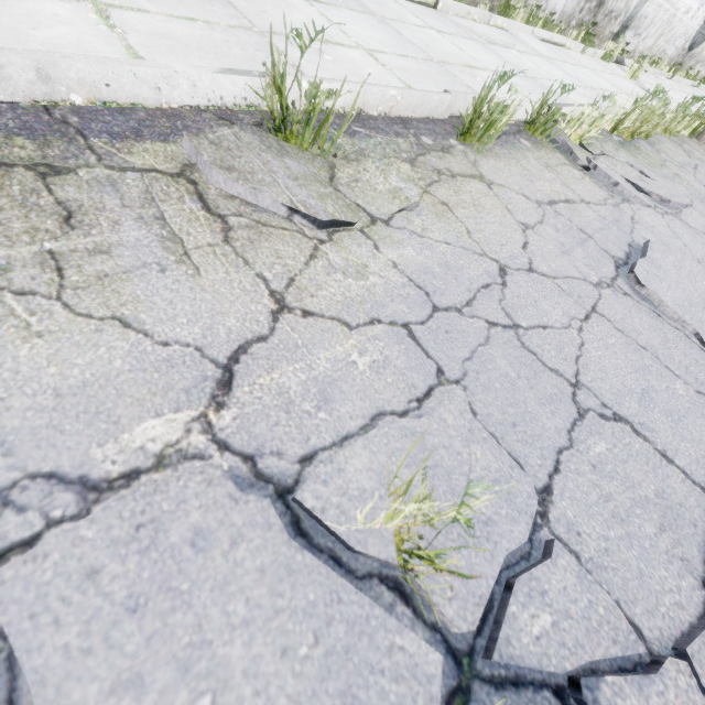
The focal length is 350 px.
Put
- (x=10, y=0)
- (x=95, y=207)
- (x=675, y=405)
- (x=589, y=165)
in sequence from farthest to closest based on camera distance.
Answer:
(x=589, y=165) → (x=10, y=0) → (x=675, y=405) → (x=95, y=207)

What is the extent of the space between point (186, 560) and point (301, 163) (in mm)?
1601

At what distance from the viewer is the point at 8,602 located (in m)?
0.58

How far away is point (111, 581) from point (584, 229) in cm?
286

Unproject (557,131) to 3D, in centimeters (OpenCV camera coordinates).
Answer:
(177, -191, 304)

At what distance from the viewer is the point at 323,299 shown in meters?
1.23

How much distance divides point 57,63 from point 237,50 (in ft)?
4.18

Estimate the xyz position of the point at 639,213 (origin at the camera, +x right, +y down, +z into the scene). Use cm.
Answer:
(235, -114, 289)

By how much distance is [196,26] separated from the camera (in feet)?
7.19

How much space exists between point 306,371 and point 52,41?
6.54ft

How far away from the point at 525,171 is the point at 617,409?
6.51ft

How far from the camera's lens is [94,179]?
1208 mm

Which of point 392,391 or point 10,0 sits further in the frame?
point 10,0

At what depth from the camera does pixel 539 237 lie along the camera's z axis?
2047mm

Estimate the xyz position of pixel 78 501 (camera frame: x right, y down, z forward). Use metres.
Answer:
(-0.55, 0.30, 0.71)

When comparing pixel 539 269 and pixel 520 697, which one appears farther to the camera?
pixel 539 269

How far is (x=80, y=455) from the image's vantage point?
0.75 m

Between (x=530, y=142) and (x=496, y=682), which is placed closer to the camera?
(x=496, y=682)

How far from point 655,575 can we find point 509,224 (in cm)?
171

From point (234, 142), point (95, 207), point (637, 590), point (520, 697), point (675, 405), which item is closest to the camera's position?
point (520, 697)

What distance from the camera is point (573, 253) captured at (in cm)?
207

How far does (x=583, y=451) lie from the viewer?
1.21 m

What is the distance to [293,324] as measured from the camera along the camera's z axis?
3.70 feet
